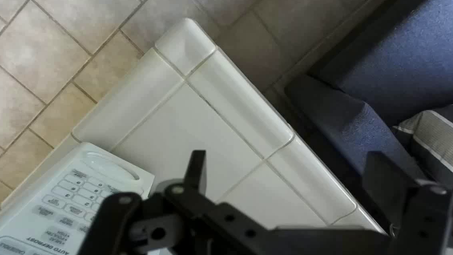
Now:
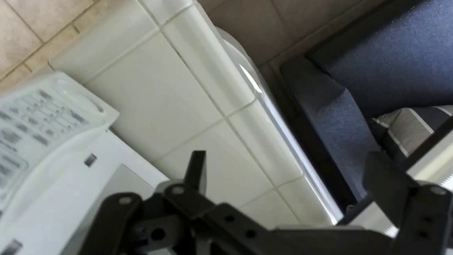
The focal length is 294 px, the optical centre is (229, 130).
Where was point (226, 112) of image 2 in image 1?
[265, 154]
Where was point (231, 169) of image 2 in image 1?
[277, 213]
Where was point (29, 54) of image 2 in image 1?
[33, 118]
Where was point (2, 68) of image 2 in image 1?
[7, 137]
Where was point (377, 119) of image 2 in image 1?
[398, 127]
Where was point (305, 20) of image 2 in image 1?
[301, 39]
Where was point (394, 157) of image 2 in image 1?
[427, 163]
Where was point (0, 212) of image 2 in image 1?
out of view
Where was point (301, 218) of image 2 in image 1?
hidden
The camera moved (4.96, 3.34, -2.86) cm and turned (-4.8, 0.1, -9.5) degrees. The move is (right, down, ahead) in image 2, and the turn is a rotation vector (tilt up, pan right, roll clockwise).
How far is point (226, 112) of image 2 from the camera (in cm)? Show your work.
Same point in image 1: (265, 154)
Lens distortion: small
Without the rotation = (265, 154) rotated by (4.8, -0.1, 9.5) degrees = (262, 135)
Shift in x = 262 - 226 = 36 px
Pixels from centre = 262 - 229 = 33 px
Depth = (focal length * move right - pixels from centre * move ahead) / shift = (294 * 4.96 - 33 * (-2.86)) / 36 = (1458.24 - (-94.38)) / 36 = 1552.62 / 36 = 43.1 cm
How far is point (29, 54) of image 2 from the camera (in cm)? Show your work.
Same point in image 1: (33, 118)
Lens distortion: small
Without the rotation = (33, 118) rotated by (4.8, -0.1, 9.5) degrees = (37, 60)
Shift in x = 37 - 29 = 8 px, too small to triangulate
Depth: about 127.2 cm
